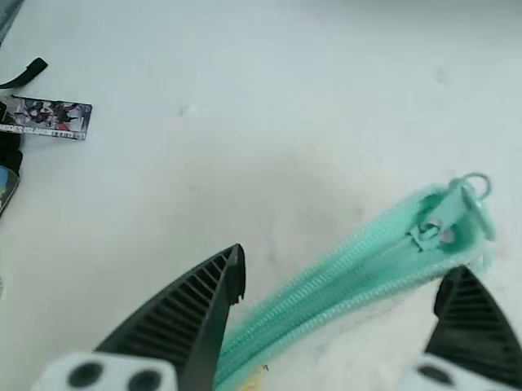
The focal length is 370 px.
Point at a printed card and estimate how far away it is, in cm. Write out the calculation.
Pixel: (45, 118)
Edges: (6, 113), (89, 122)
Apparent span = sqrt((89 - 6)^2 + (122 - 113)^2) = 83 px
Physical span ≈ 10.2 cm
Depth = focal length * physical span / apparent span = 370 * 10.2 / 83 = 45.5 cm
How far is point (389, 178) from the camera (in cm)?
33.8
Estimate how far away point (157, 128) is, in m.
0.436
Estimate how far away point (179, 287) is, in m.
0.107
